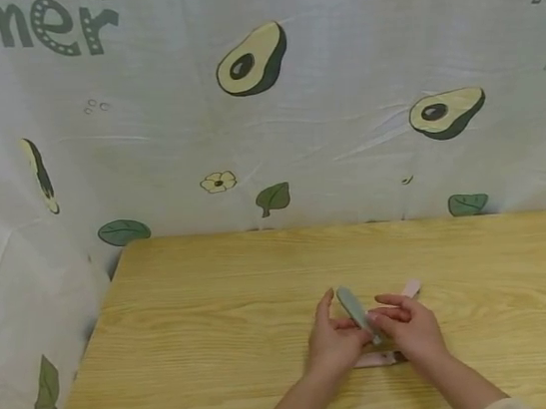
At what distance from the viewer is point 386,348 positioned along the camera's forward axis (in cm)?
59.2

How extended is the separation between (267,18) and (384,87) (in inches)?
6.97

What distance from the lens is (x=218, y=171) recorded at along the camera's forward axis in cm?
71.7

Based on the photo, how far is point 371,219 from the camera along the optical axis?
82.4cm

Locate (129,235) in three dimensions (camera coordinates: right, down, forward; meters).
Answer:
(-0.264, 0.065, 0.863)

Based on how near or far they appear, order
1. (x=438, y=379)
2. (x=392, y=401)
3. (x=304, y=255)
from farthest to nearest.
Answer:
(x=304, y=255), (x=392, y=401), (x=438, y=379)

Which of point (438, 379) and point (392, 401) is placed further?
point (392, 401)

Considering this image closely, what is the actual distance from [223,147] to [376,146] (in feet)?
0.739

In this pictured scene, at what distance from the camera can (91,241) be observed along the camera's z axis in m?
0.760

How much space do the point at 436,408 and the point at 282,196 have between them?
16.56 inches

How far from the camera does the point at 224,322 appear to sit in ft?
2.314

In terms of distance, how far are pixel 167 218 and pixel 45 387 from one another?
0.344 m

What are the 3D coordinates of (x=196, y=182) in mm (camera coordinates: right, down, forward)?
(-121, -38, 736)

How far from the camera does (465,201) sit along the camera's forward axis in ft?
2.454

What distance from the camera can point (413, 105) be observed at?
0.614m

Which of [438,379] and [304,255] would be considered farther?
[304,255]

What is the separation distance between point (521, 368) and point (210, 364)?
424 millimetres

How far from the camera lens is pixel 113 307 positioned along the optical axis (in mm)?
762

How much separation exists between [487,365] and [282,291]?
1.043ft

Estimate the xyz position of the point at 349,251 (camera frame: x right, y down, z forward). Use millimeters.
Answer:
(132, 90, 776)

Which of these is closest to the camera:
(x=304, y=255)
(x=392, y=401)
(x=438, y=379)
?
(x=438, y=379)

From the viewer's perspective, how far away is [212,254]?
2.703ft
